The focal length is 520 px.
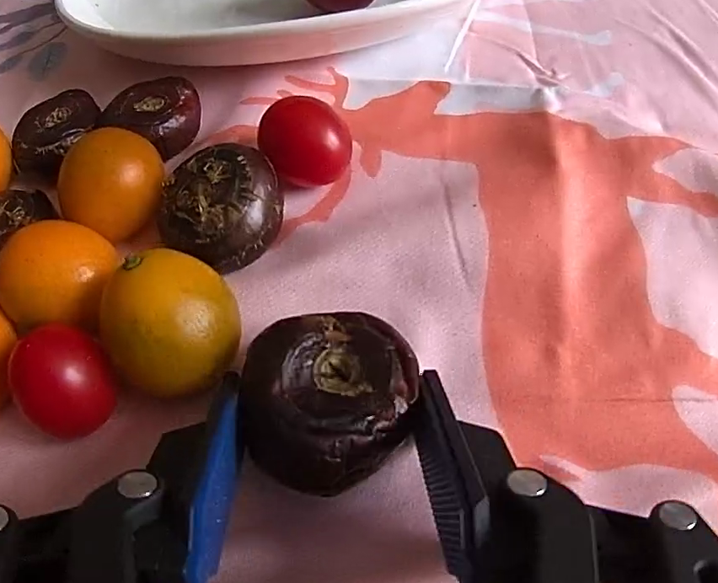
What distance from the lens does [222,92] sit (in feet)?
0.65

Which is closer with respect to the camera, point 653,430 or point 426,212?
point 653,430

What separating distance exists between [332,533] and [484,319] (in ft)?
0.23

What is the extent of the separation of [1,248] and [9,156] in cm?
6.6

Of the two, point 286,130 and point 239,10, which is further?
point 239,10

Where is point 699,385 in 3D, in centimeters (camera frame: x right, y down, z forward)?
(9.9, 2.9, 12.6)

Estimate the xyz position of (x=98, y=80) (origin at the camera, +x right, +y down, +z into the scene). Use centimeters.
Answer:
(-12.6, -10.1, 21.3)

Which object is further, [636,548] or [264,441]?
[264,441]

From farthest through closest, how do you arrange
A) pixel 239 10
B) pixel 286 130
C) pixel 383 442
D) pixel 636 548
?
pixel 239 10
pixel 286 130
pixel 383 442
pixel 636 548

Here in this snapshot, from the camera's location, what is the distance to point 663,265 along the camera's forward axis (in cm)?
14.5

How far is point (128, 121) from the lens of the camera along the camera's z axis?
0.17m

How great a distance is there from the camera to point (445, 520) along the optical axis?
0.09 m

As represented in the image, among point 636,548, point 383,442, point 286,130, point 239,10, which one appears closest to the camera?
point 636,548

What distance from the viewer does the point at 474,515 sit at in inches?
2.96

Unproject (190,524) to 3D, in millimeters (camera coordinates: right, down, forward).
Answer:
(-26, 37, 72)

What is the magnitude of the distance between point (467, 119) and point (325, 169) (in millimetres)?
63

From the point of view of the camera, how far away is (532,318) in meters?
0.14

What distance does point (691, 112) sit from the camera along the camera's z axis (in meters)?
0.19

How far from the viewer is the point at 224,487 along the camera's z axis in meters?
0.09

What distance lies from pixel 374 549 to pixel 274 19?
22.3 cm

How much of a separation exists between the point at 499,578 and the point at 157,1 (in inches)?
11.74

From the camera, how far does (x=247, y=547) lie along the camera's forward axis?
10.8cm

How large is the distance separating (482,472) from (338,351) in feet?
0.14
